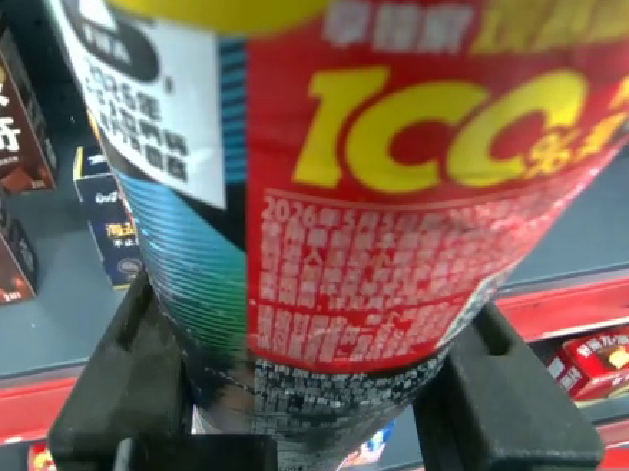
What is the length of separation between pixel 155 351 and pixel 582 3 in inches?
2.82

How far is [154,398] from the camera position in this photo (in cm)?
7.0

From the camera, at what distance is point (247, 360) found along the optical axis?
0.07 meters

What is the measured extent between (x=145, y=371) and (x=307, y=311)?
35mm

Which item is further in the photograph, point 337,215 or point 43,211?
point 43,211

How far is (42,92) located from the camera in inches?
17.05

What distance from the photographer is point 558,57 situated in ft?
0.12

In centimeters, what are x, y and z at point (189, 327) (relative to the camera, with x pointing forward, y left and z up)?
(6.5, 1.7, -1.3)

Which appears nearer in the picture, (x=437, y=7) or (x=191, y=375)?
(x=437, y=7)

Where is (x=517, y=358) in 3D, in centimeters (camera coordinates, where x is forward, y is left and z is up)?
(8.3, -3.3, -2.1)

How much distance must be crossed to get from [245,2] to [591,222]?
1.549ft

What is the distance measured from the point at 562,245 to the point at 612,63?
418 mm

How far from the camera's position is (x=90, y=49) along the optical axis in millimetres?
38

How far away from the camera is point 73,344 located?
0.996ft

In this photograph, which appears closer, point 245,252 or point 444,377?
point 245,252

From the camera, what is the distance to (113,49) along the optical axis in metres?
0.04

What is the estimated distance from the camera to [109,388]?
7.0 centimetres

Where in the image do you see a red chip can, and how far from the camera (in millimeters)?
[373, 188], 42 millimeters
